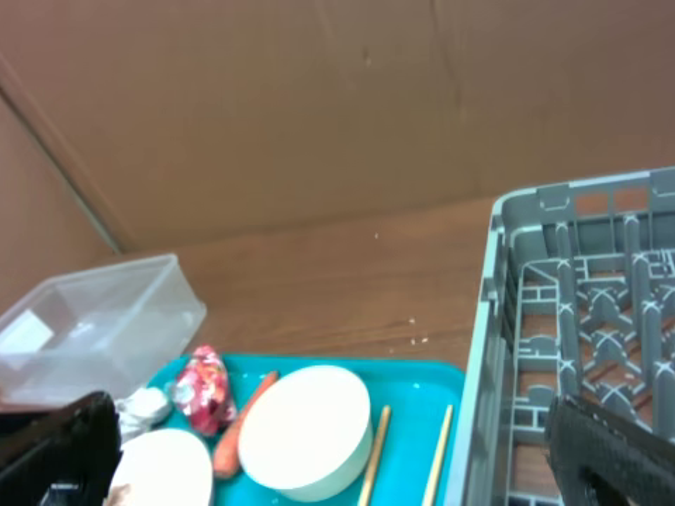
1. How far laterally do the gripper fingers have to travel to be aligned with the wooden stick near (386,412) (cm)?
4.6 centimeters to the right
2. Distance the end effector must still advance to draw level with the wooden stick near (386,412) (cm)?
24.5 centimeters
